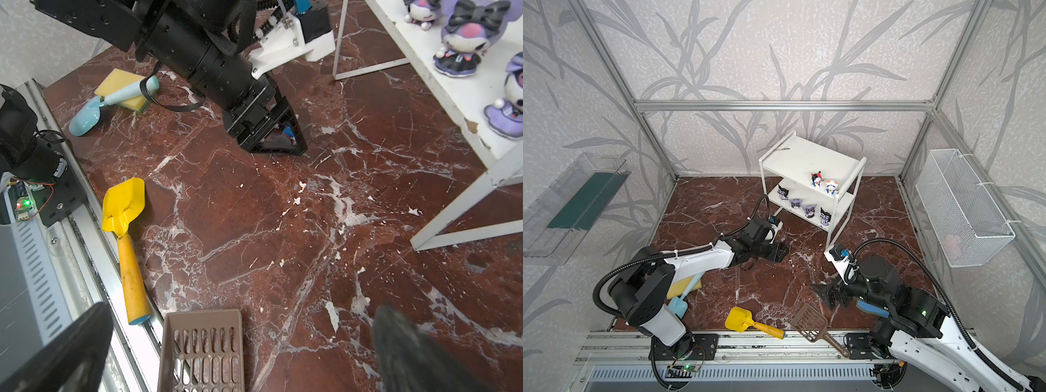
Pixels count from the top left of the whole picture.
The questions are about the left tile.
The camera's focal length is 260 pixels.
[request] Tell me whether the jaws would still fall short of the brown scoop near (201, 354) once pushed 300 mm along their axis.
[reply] nope
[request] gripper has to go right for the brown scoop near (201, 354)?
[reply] nope
